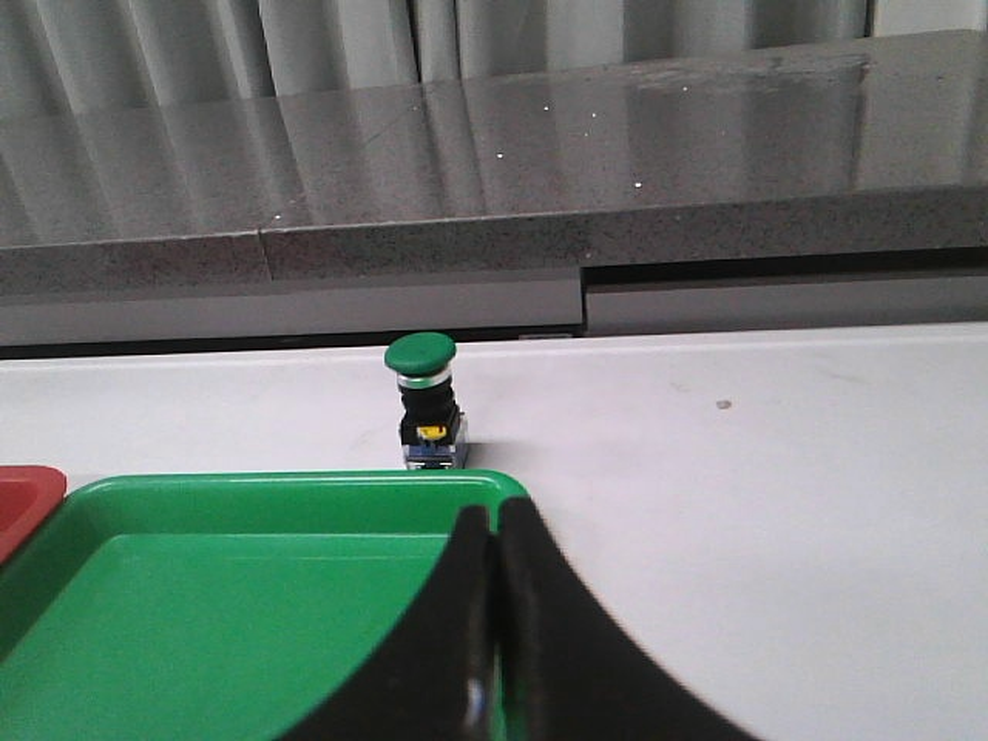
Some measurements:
Compared with the green button, which side is the green tray @ (176,605) on in the image, left or right?
[A] right
[B] left
B
Judging by the image, which way, down or up, should the green tray @ (176,605) go to reach the green button?
[A] up
[B] down
A
